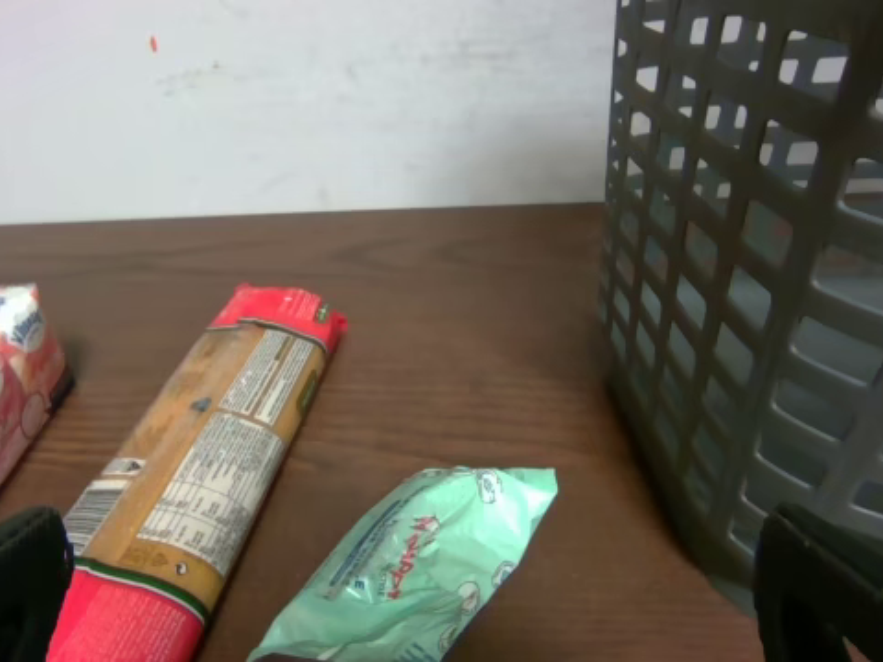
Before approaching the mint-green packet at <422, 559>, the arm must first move 2.6 centimetres right and 10.3 centimetres down.
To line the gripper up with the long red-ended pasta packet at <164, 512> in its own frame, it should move 8.5 centimetres left and 11.9 centimetres down.
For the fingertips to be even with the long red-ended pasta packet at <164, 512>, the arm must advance 13.5 centimetres.
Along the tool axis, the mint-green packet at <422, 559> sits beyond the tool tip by 9.3 centimetres.
